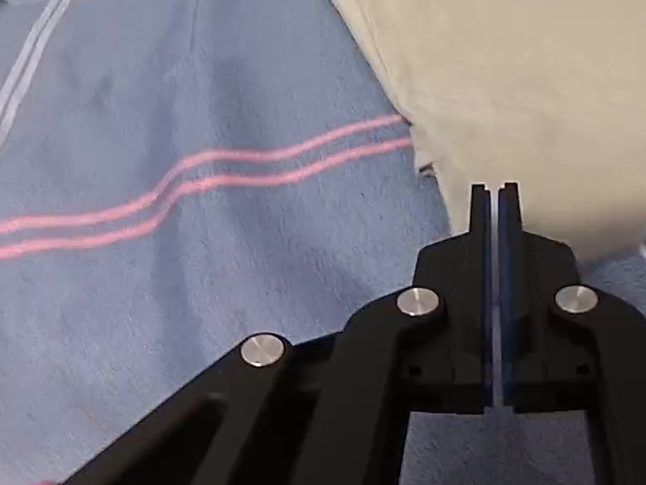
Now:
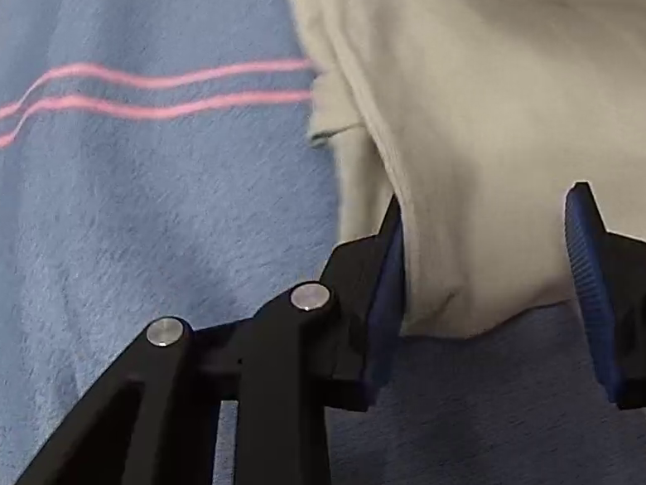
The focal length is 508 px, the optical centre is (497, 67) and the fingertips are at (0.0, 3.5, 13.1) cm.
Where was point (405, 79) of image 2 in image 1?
[483, 112]
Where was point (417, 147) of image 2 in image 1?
[506, 158]
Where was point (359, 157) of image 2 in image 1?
[457, 177]
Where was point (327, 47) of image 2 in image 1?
[414, 99]
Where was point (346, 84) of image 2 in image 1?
[437, 125]
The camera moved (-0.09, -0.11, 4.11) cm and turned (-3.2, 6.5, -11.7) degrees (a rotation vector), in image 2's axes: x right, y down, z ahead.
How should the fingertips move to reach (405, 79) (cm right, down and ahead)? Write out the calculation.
Match in image 1: (483, 112)
Lens distortion: too large to triangulate
Estimated depth ≈ 16.6 cm
Right of the camera = (x - centre x) · depth / focal length = (405 - 497) · 16.6 / 508 = -3.0 cm
Down from the camera = (y - centre y) · depth / focal length = (79 - 67) · 16.6 / 508 = 0.4 cm
From the fingertips = (right, down, depth) - fingertips = (-3.0, 0.4, 16.6) - (0.0, 3.5, 13.1) = (-3.0, -3.1, 3.5) cm
Between the fingers? no
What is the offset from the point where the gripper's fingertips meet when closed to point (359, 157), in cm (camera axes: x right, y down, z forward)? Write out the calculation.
Match in image 1: (457, 177)
Lens distortion: too large to triangulate
Estimated depth ≈ 14.3 cm
Right of the camera ≈ -4.1 cm
Down from the camera ≈ 2.6 cm
From the fingertips = (right, down, depth) - fingertips = (-4.1, 2.6, 14.3) - (0.0, 3.5, 13.1) = (-4.1, -0.9, 1.2) cm
Between the fingers? maybe
